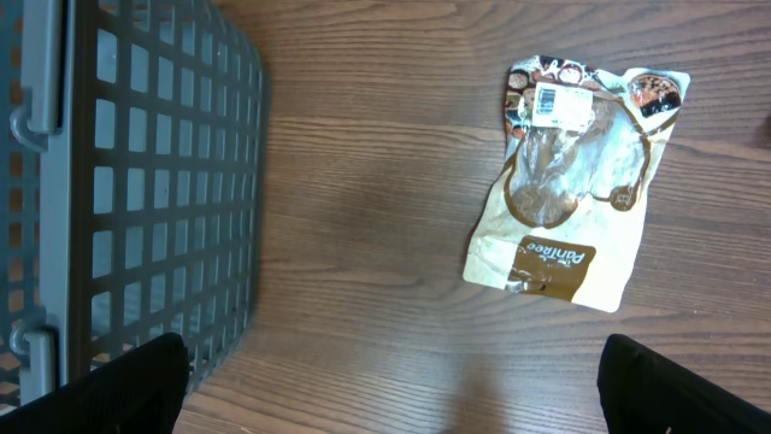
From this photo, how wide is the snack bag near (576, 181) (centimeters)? roughly 13.3 cm
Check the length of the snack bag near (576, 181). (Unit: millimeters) roughly 222 mm
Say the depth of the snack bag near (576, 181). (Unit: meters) roughly 0.366 m
